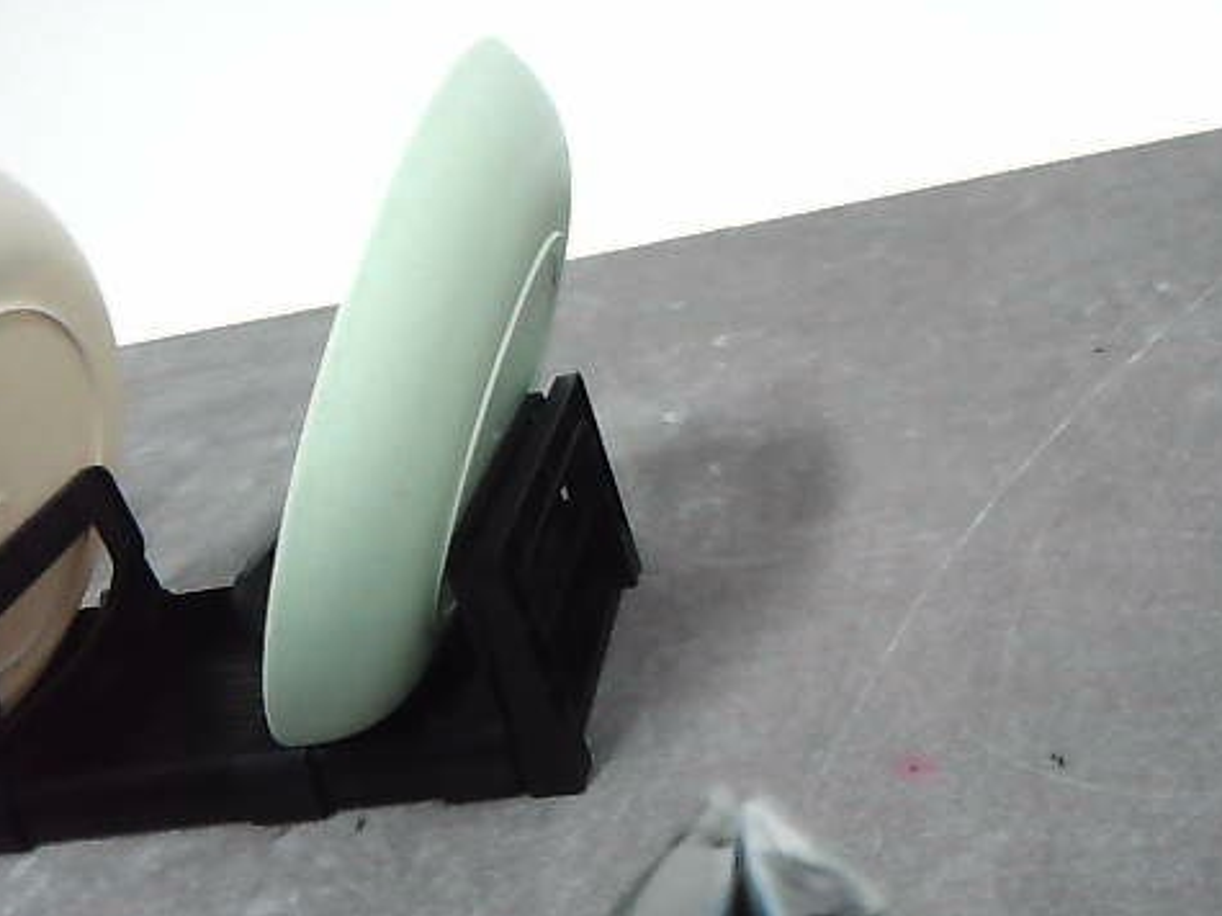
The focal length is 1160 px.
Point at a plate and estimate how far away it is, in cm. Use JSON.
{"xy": [430, 358], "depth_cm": 24.4}
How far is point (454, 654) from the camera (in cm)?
32.2
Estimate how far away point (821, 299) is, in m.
0.61
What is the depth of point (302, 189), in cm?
75.0
